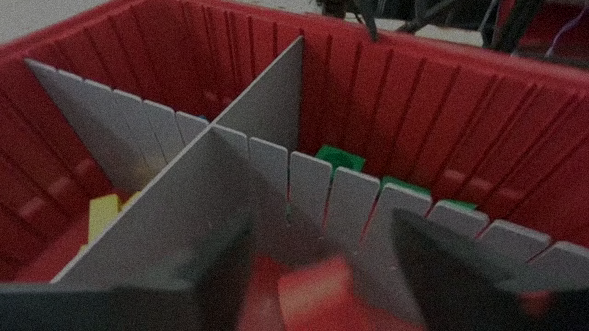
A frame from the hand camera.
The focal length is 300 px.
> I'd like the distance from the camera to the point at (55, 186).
0.320 m.
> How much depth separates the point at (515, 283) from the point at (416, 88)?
0.244 m.
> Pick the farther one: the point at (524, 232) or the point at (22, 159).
The point at (22, 159).
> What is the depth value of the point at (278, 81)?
0.292 m.
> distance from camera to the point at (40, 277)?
0.308 m.
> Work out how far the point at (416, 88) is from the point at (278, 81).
0.139 m.
